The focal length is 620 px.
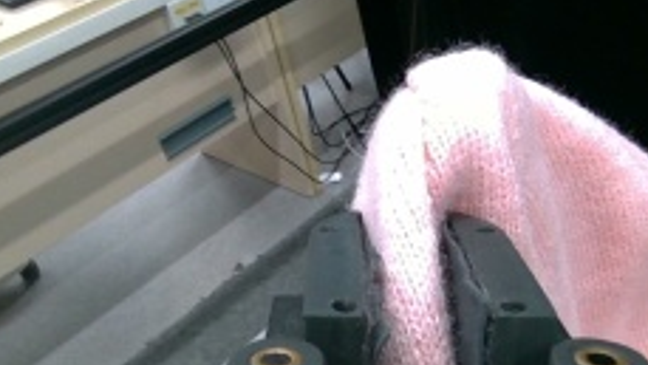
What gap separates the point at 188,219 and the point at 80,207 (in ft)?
1.697

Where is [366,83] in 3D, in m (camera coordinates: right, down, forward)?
(0.159, -0.364, 2.319)

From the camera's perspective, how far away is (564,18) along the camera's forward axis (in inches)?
53.43

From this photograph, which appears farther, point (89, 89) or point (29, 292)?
point (29, 292)

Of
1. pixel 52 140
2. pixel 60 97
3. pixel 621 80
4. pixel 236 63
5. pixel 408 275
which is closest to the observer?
pixel 408 275

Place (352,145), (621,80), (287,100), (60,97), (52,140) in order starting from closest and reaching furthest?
(60,97) < (52,140) < (621,80) < (287,100) < (352,145)

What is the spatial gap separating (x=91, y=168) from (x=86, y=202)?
0.076m

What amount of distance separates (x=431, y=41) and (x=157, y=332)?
0.944 metres

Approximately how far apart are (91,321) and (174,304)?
0.714ft

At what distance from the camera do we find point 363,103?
7.242 feet

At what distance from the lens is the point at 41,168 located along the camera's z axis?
4.117ft

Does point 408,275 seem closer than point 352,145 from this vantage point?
Yes

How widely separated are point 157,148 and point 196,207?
0.468m

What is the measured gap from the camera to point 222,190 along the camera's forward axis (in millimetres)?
1923

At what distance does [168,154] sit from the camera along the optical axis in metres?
1.456

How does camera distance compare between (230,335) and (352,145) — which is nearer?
(230,335)

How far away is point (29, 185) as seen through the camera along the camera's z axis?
1246 mm

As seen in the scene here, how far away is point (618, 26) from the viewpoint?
1.286 m

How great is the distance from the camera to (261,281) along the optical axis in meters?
1.541

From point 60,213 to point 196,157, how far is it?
2.783 feet

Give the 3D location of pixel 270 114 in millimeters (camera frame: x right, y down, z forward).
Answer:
(-142, -176, 1649)

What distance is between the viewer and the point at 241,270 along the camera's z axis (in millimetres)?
1597

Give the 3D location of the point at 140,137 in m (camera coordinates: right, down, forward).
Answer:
(-0.410, -0.098, 1.393)
